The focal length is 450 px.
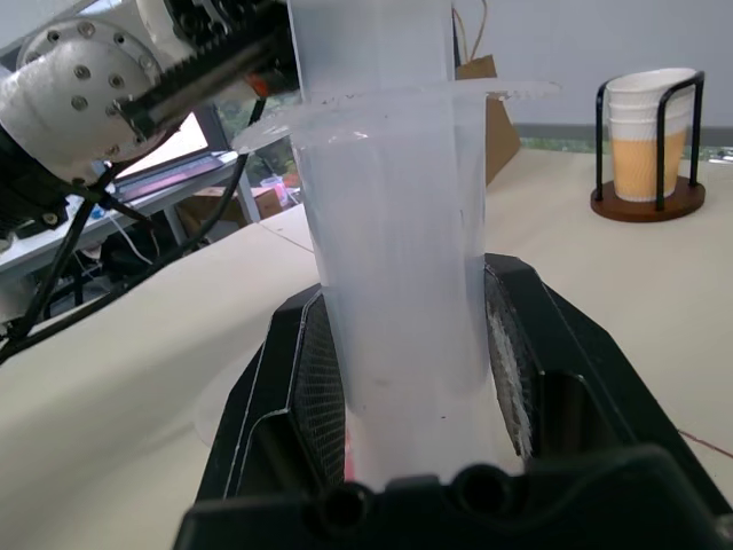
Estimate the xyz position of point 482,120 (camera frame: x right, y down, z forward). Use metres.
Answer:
(0.022, -0.028, 0.081)

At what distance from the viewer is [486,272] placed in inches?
3.48

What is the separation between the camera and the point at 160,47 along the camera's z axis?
18.6 centimetres

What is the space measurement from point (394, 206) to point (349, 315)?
23mm

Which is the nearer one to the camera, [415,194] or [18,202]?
[415,194]

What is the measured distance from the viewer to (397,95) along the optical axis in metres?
0.075

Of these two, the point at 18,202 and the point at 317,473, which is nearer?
the point at 317,473

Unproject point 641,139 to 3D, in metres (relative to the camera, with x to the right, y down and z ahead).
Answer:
(0.260, -0.125, 0.413)

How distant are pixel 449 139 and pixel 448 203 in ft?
0.036

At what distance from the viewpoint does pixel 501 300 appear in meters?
0.079

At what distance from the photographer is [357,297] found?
85 mm

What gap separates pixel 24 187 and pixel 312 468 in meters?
0.216

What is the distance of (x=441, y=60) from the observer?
79 millimetres

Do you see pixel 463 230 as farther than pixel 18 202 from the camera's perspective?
No

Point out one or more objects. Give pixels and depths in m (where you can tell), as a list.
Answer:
- clear barrel (395, 288)
- dark holder (647, 136): 0.409 m

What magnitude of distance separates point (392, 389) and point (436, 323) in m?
0.017

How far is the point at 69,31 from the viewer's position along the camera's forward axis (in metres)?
0.179

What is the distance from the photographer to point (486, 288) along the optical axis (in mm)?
89
